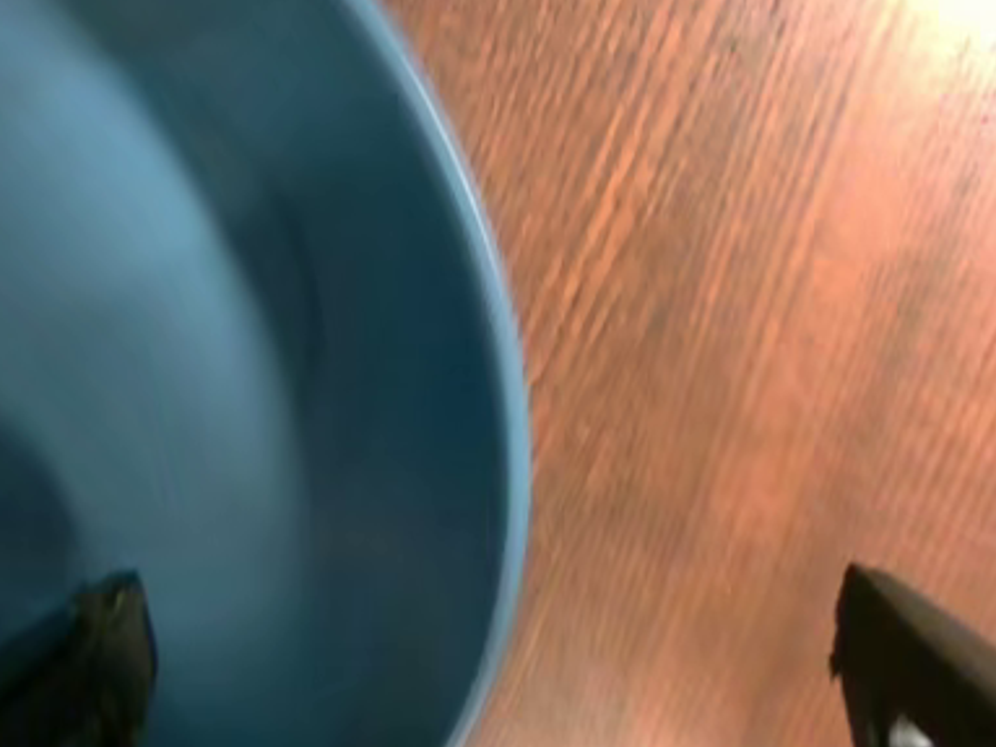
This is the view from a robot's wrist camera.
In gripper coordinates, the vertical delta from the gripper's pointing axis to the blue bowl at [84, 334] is 3 millimetres up.
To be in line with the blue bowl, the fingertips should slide 71 millimetres left.
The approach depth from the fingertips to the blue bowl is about 65 millimetres.
